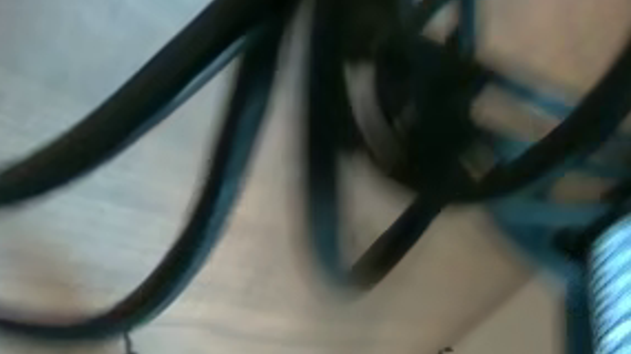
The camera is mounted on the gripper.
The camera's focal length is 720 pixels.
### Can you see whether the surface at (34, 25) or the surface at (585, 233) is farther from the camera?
The surface at (34, 25) is further.

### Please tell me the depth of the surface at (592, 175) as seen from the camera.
The depth is 12.3cm.

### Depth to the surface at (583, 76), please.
50.7cm from the camera.

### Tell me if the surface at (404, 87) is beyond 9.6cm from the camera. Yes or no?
yes

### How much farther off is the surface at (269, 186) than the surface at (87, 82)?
by 12.4cm

